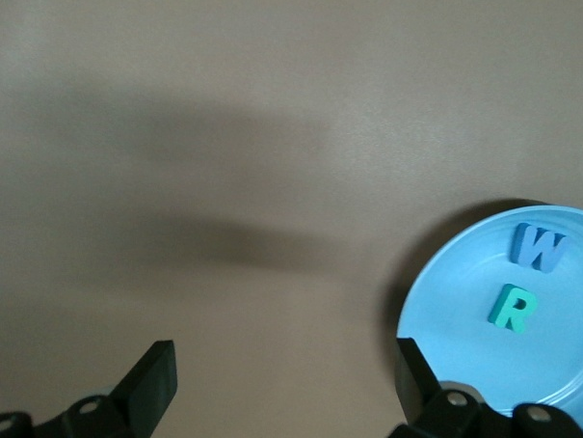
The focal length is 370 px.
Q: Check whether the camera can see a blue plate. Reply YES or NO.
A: YES
